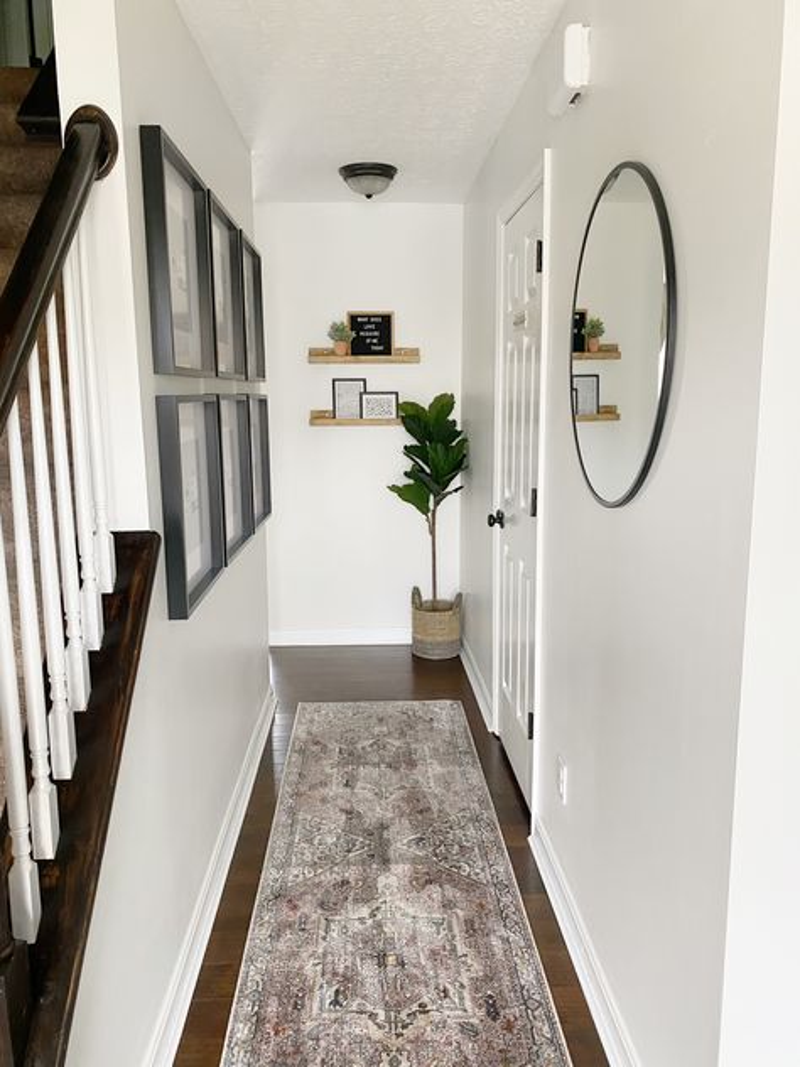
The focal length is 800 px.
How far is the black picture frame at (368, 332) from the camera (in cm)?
448.4
